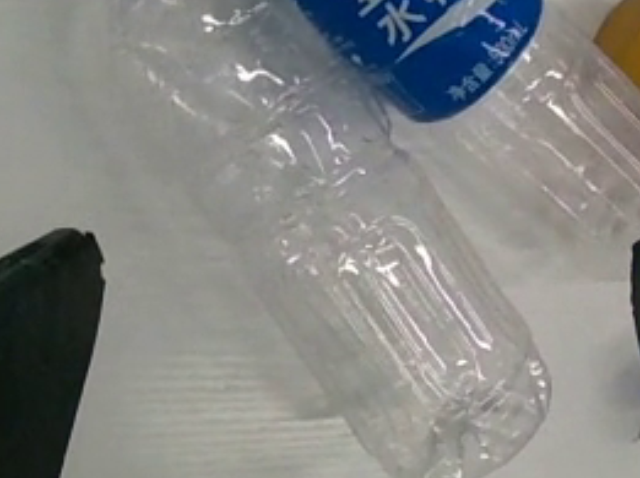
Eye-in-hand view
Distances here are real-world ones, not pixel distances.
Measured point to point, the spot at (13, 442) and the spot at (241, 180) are seventeen centimetres apart.
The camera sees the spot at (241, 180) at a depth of twenty-nine centimetres.
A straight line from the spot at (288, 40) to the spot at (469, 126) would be eight centimetres long.
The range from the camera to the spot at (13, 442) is twelve centimetres.
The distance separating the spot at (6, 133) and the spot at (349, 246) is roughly eleven centimetres.
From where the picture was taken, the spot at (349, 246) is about twenty-eight centimetres away.
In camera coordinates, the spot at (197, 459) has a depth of thirty-two centimetres.
